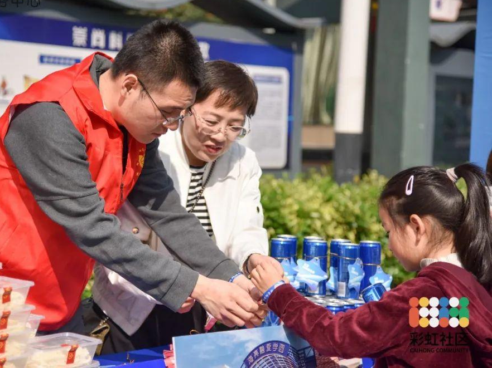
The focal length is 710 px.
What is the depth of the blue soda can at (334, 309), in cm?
236.9
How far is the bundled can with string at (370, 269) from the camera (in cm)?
266.4
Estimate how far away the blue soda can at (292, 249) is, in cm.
268.2
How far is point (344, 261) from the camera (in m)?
2.63
